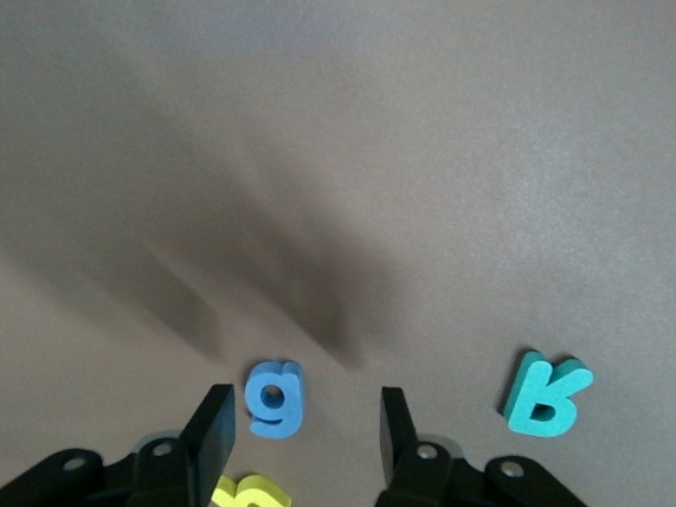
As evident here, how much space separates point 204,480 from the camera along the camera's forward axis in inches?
4.95

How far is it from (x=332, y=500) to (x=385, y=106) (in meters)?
0.18

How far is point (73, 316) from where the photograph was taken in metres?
0.19

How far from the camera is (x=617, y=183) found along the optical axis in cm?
16.1

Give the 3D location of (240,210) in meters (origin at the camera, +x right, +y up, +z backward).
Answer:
(-0.036, 0.016, -0.172)

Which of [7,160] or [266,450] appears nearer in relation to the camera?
[7,160]

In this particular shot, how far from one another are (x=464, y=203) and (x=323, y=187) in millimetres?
51

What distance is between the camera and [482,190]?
16.5 centimetres

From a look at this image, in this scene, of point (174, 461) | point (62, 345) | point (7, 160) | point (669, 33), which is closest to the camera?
point (174, 461)

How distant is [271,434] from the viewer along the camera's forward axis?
197 mm

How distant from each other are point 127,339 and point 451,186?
0.15m

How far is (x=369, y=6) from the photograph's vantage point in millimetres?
148

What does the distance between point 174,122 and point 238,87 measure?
27 mm

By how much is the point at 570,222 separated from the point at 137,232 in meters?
0.16

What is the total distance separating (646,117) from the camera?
0.503 ft

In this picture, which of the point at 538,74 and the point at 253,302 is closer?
the point at 538,74

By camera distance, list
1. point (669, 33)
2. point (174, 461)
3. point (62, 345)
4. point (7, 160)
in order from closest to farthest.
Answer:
point (174, 461)
point (669, 33)
point (7, 160)
point (62, 345)

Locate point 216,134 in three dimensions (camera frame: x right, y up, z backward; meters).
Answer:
(-0.044, 0.043, -0.164)

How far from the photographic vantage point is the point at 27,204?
17.6 cm

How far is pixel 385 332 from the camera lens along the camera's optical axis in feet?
0.61

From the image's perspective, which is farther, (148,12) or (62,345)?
(62,345)

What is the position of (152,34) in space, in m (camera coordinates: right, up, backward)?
(-0.063, 0.074, -0.154)
